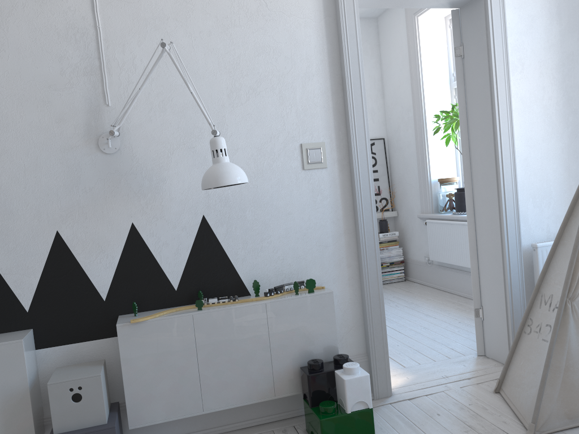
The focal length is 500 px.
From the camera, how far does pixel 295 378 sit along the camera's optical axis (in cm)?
231

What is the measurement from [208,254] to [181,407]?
687 mm

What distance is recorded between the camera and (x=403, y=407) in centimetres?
246

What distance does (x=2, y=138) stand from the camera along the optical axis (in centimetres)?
211

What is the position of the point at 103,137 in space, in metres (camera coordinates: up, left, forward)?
(0.37, 0.82, 2.22)

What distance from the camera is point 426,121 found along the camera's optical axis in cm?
488

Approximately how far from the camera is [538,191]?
2.85m

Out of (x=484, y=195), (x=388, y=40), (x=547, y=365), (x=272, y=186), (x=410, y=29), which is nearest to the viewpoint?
(x=547, y=365)

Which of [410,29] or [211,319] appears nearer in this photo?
[211,319]

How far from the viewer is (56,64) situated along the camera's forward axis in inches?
85.1

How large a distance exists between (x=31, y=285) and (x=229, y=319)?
87 cm

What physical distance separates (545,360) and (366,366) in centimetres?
83

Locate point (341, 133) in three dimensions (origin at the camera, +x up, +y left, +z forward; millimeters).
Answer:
(443, -263, 2520)

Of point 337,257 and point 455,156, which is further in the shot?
point 455,156

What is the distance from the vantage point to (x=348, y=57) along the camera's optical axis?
8.09 ft

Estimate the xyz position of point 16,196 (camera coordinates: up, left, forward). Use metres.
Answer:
(0.10, 1.16, 2.14)

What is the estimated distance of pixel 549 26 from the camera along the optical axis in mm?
2833

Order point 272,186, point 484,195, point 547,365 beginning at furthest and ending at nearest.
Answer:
point 484,195 → point 272,186 → point 547,365

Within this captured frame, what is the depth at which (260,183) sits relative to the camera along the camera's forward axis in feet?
7.94

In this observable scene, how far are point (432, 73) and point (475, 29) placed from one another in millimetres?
2163

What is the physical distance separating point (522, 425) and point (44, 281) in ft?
7.10

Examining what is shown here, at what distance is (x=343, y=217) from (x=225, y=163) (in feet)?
2.41

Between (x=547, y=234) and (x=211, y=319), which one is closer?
(x=211, y=319)
